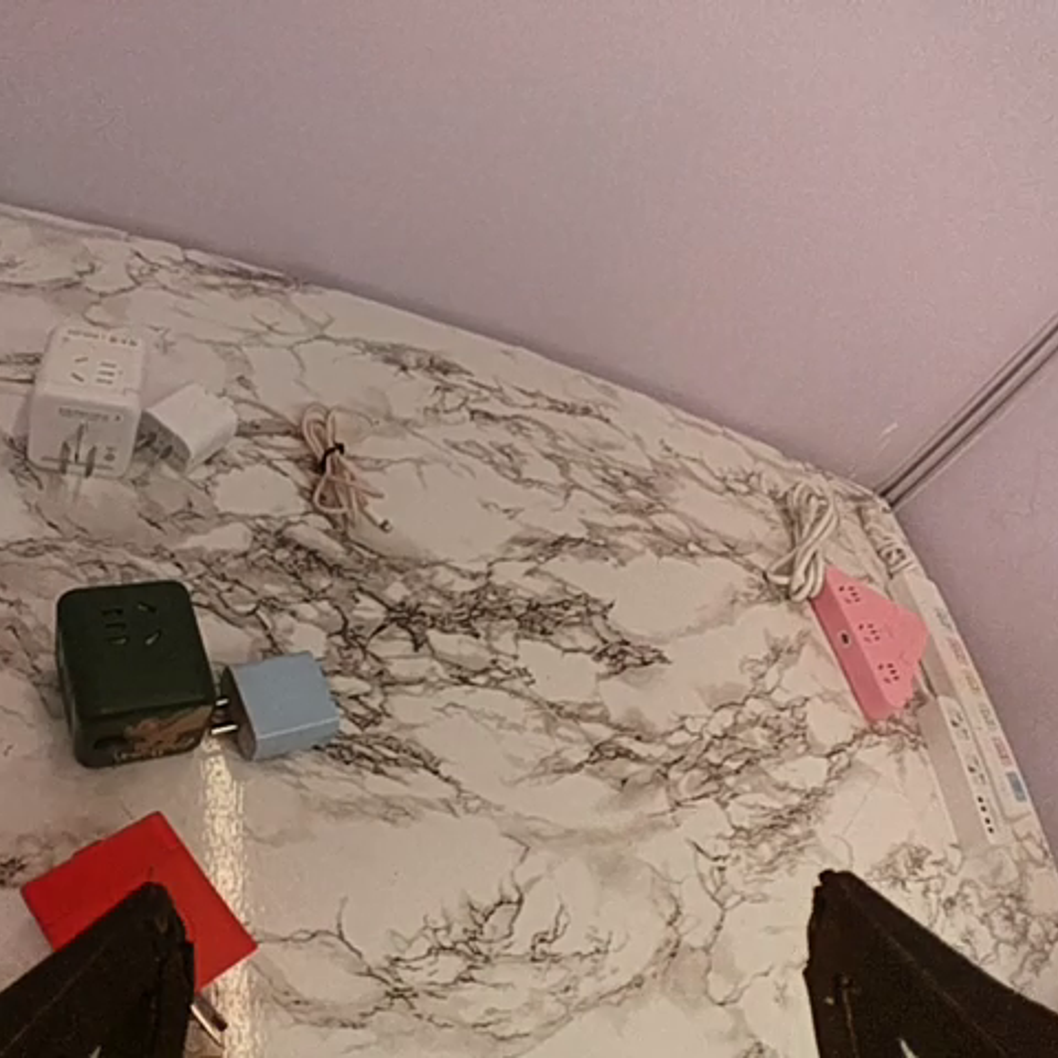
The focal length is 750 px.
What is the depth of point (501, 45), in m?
0.461
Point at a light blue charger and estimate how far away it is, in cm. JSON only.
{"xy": [285, 706], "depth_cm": 31.3}
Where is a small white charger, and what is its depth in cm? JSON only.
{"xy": [188, 422], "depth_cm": 38.3}
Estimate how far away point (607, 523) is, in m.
0.565
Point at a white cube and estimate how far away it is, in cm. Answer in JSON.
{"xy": [84, 397], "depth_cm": 32.0}
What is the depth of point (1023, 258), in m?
0.679
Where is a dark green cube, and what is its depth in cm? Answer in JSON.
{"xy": [131, 671], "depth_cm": 25.5}
